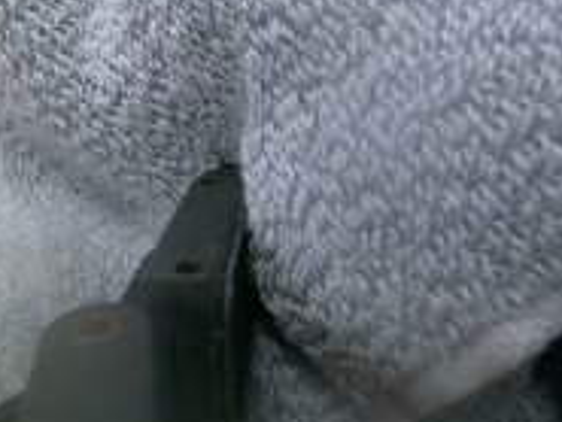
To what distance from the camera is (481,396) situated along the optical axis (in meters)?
0.09

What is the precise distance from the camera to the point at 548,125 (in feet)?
0.21

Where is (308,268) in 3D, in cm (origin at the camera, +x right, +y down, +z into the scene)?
(0.3, 0.7, 8.0)

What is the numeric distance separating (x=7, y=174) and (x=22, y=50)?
38mm

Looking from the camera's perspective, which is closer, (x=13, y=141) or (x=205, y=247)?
(x=205, y=247)

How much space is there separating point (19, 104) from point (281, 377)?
63mm

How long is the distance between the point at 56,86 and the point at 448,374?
71 mm

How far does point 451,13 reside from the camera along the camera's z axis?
0.07 meters

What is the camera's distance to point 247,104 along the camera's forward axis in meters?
0.09

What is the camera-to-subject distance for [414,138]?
0.231 feet

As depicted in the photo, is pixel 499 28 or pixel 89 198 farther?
pixel 89 198

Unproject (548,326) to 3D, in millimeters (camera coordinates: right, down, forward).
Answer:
(28, 12, 68)

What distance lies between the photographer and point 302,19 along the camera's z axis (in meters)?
0.08

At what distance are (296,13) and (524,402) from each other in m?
0.06

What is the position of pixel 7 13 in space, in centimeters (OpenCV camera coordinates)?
(-4.1, -3.0, 10.2)

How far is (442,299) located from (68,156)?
7.0 cm

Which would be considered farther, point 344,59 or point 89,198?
point 89,198

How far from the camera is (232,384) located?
79 millimetres

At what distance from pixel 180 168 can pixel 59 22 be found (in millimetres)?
29

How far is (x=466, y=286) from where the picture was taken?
0.07 meters

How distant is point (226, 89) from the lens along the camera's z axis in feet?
0.30
